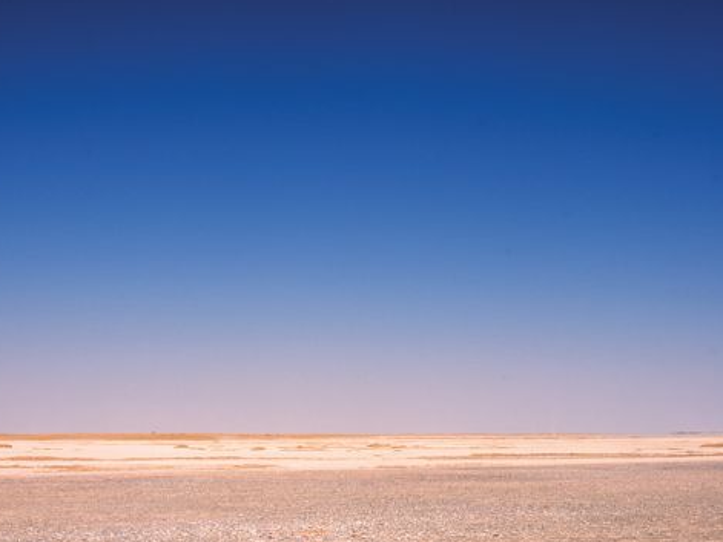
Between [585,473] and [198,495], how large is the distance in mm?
22750

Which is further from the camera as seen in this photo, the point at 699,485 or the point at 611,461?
the point at 611,461

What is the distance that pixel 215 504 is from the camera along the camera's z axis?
33.8m

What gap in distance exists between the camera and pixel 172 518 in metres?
29.0

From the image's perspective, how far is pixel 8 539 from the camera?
23886mm

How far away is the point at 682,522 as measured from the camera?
2602 cm

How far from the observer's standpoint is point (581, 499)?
3431 centimetres

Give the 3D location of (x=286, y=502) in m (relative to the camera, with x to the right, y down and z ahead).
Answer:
(-2.62, 8.17, 34.10)

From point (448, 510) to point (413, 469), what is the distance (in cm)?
2718

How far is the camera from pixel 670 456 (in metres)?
75.9

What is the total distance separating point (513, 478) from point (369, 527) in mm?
22964

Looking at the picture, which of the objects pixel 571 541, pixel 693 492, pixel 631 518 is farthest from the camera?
pixel 693 492

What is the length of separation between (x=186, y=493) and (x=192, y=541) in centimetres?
1586

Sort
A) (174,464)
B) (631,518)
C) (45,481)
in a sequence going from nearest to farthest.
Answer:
(631,518), (45,481), (174,464)

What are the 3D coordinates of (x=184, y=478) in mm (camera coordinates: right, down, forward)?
(-8739, 10339, 48599)

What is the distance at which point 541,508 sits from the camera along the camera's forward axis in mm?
30921

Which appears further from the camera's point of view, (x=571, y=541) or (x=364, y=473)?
(x=364, y=473)

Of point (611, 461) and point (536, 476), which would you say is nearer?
point (536, 476)

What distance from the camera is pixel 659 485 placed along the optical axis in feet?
134

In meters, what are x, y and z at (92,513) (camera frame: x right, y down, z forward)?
(-8.31, 7.55, 30.54)

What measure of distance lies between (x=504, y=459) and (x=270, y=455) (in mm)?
20636

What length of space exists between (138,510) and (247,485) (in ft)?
37.9

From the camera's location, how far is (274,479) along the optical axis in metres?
47.2
